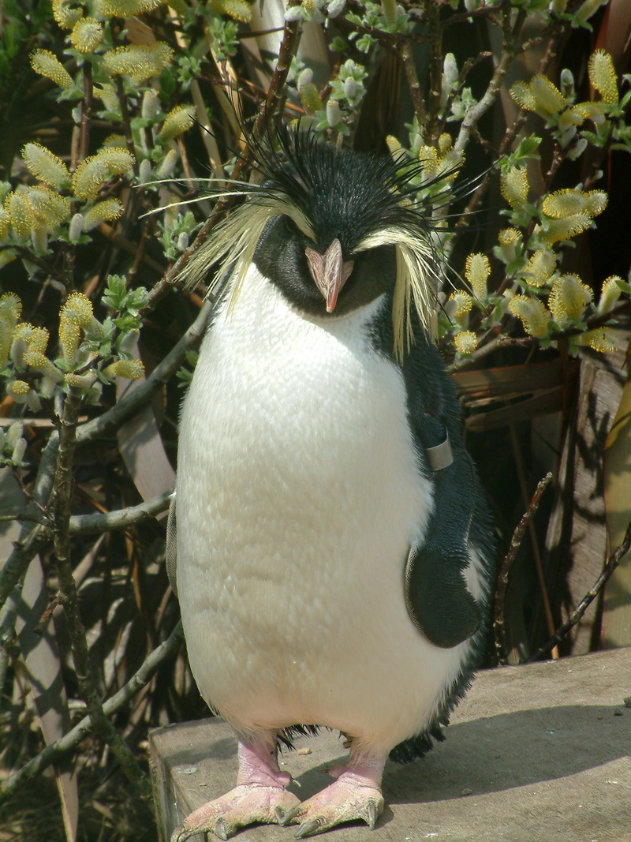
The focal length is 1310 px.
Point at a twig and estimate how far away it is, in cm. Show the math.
Pixel: (74, 601)
Endpoints: (71, 389), (141, 796)
Size in the image = √((141 - 71)² + (796 - 389)²) = 413 px
Physical size ≈ 31.0 cm
Depth = focal length · physical size / size in the image = 1310 · 31.0 / 413 = 98.3 cm
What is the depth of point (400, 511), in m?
0.788
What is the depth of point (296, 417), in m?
0.763
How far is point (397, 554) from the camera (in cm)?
79.0
